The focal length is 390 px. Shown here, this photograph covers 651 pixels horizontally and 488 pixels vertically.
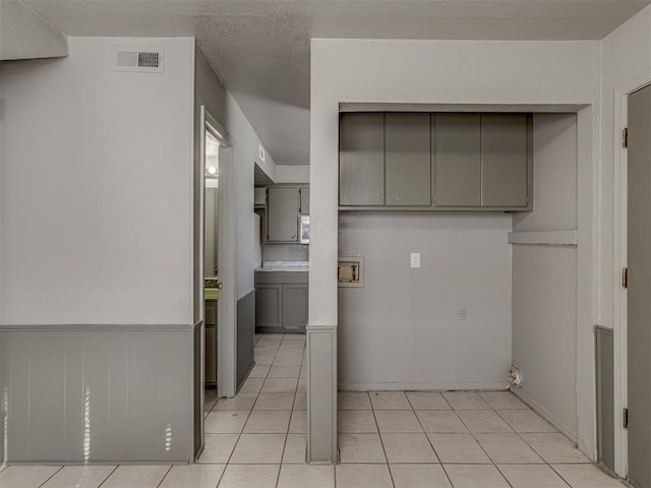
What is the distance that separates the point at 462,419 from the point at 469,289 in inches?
41.8

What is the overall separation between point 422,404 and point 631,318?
1595mm

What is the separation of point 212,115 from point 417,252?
1.96m

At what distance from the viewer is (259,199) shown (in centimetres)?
598

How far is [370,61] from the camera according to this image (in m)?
2.28

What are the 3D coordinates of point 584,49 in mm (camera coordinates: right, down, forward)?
(1493, -1124, 2270)

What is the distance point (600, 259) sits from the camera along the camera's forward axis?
2.26 meters

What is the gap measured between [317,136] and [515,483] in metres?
2.17

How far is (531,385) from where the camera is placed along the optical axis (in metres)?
3.04

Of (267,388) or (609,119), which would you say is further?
(267,388)

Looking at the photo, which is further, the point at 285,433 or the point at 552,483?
the point at 285,433

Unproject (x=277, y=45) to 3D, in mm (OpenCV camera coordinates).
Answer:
(-288, -1186, 2346)

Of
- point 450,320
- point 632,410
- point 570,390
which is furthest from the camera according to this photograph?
point 450,320

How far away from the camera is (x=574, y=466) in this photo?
224 centimetres

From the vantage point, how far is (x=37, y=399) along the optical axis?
2.25m

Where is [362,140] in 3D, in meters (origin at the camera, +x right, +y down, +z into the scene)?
(0.29, -0.80, 3.03)

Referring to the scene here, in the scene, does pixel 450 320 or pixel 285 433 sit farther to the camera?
pixel 450 320

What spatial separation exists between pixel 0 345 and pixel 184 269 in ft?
3.66

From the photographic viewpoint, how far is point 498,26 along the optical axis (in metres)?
2.10

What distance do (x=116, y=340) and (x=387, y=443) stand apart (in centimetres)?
176

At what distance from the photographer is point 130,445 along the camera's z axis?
2256 mm

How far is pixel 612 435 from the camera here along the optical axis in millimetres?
2154

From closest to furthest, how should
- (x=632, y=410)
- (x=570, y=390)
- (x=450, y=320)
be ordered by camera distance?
(x=632, y=410) < (x=570, y=390) < (x=450, y=320)
